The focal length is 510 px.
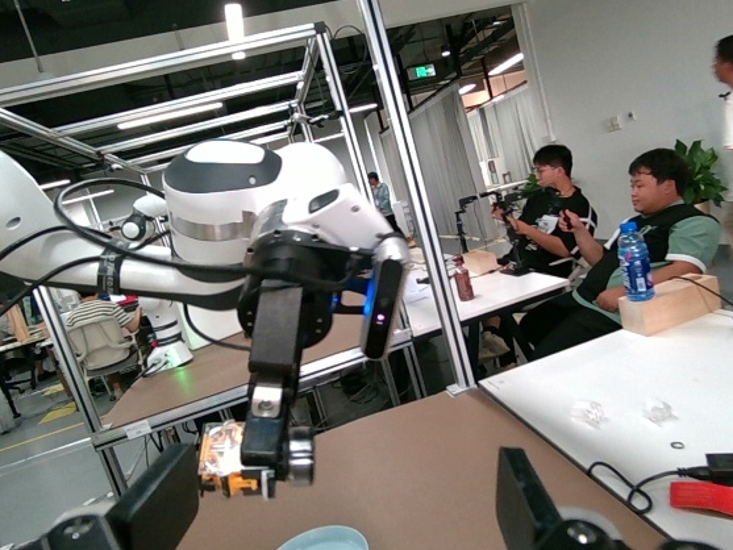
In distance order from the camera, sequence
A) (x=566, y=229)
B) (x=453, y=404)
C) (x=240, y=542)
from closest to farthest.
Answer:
(x=240, y=542) < (x=453, y=404) < (x=566, y=229)

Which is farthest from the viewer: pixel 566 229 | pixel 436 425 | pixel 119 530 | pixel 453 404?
pixel 566 229

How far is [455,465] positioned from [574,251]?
86.43 inches

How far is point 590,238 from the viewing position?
2595mm

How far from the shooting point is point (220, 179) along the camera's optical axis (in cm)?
48.5

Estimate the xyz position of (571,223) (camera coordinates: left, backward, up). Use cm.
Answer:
(-108.3, -263.8, 27.4)

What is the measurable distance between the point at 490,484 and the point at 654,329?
744mm

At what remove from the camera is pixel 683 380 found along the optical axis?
42.42 inches

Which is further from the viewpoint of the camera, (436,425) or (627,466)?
(436,425)

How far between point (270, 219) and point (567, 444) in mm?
791

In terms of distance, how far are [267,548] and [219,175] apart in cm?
72.9

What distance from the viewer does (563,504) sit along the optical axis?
81.3 centimetres

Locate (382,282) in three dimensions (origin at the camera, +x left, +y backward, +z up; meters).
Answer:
(-0.013, -0.422, -0.006)

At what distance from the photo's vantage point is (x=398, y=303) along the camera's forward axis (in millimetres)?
436

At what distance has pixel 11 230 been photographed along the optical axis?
1.617ft

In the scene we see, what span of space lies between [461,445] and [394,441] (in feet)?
0.565

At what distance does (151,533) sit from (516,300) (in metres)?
2.193

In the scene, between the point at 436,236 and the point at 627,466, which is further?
the point at 436,236

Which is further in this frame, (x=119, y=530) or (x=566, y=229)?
(x=566, y=229)

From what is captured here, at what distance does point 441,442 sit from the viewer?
111.4 centimetres

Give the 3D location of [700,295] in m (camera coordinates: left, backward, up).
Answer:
(-0.928, -1.368, -0.057)

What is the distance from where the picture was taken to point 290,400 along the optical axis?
408 mm

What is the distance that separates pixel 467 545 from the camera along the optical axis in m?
0.783
